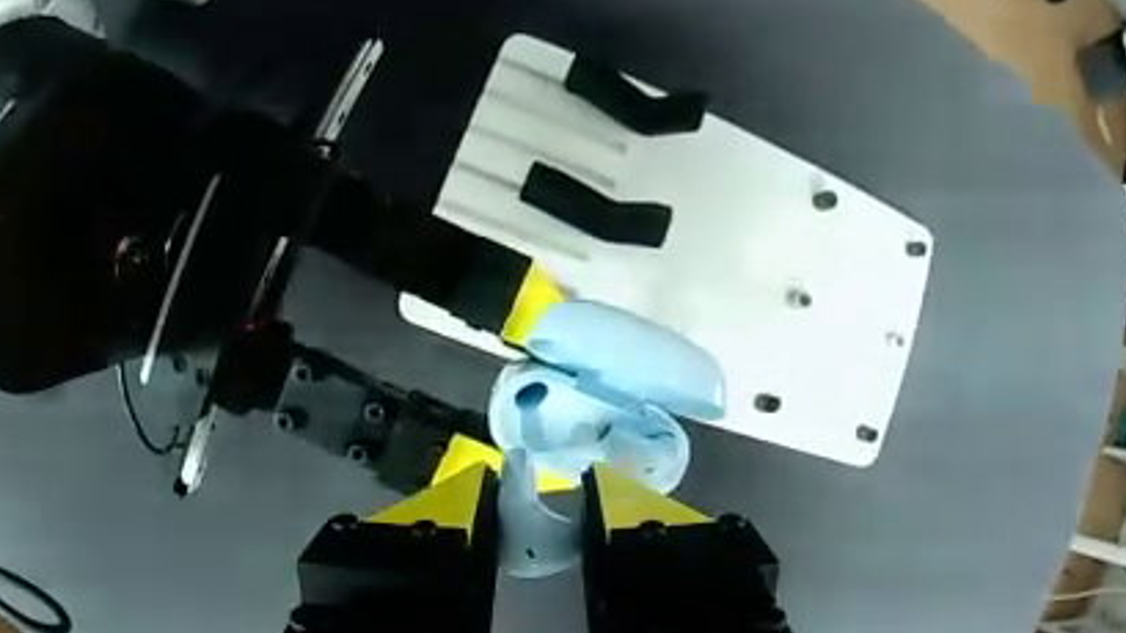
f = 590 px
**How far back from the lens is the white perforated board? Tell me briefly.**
Around 31.1 cm.

